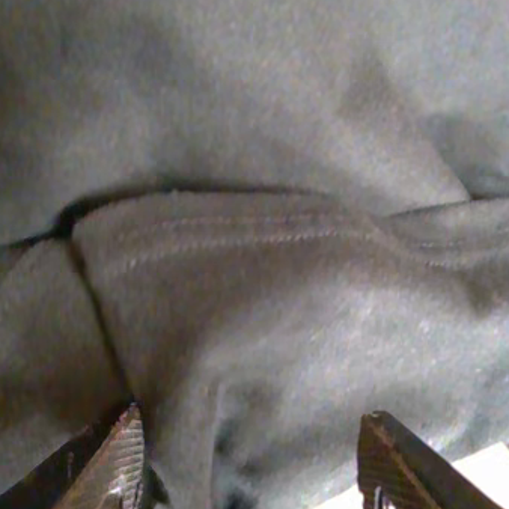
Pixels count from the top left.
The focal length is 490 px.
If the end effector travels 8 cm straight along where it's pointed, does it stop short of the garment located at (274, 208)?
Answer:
no
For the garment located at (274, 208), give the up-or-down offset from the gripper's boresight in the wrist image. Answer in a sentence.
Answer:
To line the gripper up with the garment located at (274, 208) in its own frame, it must move 3.0 cm up.
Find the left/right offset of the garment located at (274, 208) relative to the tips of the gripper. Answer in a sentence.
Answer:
The side offset from the fingertips to the garment located at (274, 208) works out to 0.6 cm right.
